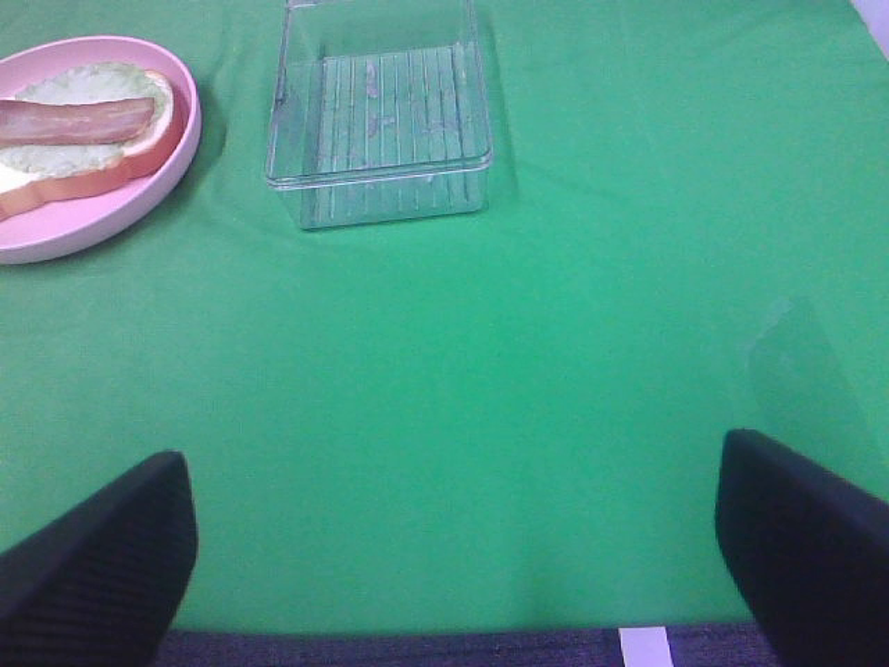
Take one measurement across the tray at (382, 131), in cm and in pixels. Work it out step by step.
Real span ≈ 13.9 cm
Edge pixels: (271, 115), (489, 115)
Span in pixels = 489 − 271 = 218 px
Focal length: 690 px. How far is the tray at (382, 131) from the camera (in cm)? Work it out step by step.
Depth = focal length × real span ÷ span in pixels = 690 × 13.9 ÷ 218 = 44.0 cm
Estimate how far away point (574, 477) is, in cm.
33.0
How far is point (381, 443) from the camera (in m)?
0.348
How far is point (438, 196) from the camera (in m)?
0.414
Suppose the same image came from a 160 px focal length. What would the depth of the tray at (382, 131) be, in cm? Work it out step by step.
Depth = focal length × real span ÷ span in pixels = 160 × 13.9 ÷ 218 = 10.2 cm
